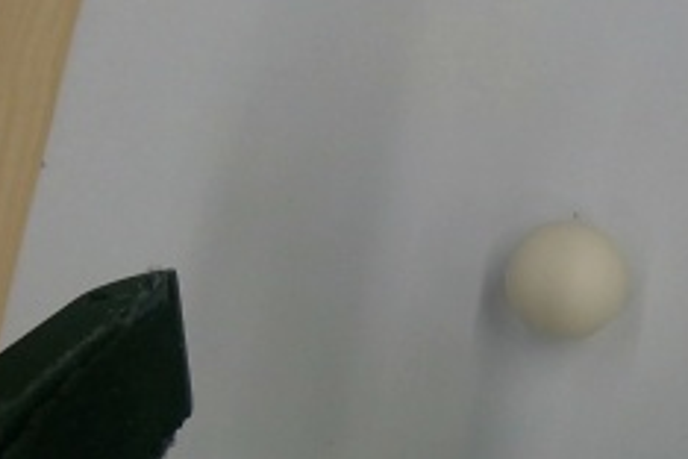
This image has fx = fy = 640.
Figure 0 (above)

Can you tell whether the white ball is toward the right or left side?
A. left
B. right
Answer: B.
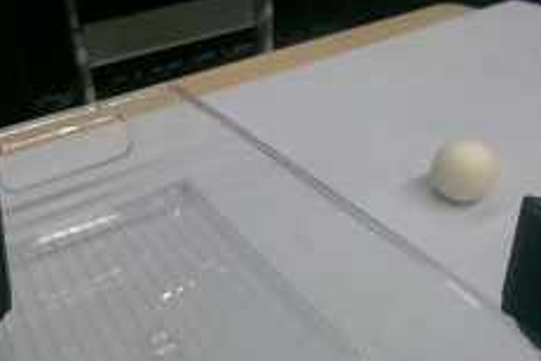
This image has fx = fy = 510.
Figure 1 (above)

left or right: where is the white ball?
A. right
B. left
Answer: A.
